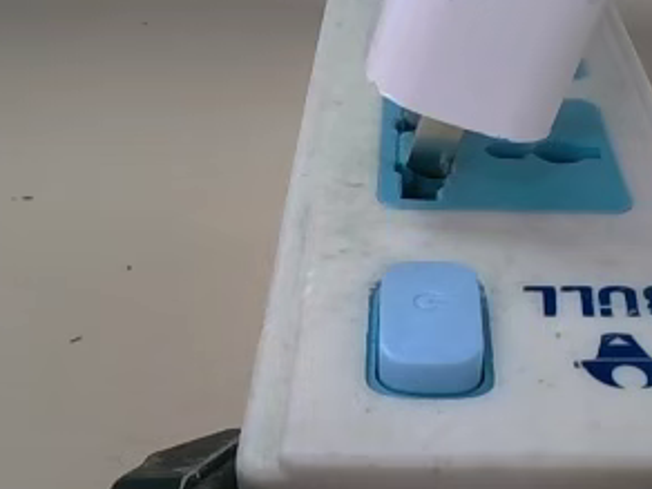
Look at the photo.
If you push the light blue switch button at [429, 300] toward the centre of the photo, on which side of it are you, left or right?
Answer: right
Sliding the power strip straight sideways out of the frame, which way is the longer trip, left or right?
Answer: left
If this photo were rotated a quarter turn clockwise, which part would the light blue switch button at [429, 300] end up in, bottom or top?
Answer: bottom
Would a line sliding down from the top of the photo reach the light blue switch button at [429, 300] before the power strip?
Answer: yes
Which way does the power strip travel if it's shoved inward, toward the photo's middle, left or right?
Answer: left
